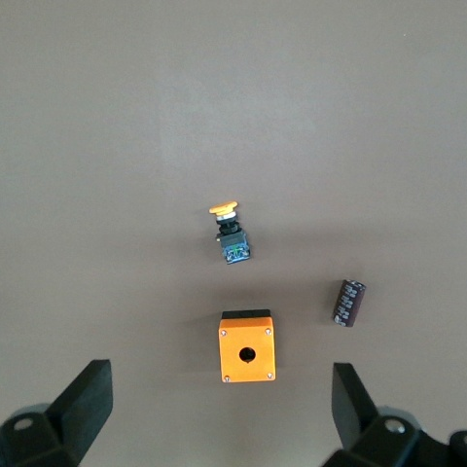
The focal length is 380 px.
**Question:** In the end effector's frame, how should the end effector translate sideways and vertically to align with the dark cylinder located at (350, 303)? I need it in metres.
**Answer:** 0.153 metres to the right; 0.076 metres down

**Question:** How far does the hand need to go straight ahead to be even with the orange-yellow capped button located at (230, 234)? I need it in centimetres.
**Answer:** about 34.6 centimetres

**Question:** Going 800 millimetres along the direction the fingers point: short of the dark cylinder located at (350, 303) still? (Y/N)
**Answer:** N

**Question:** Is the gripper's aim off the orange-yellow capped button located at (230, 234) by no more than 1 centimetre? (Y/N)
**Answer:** N

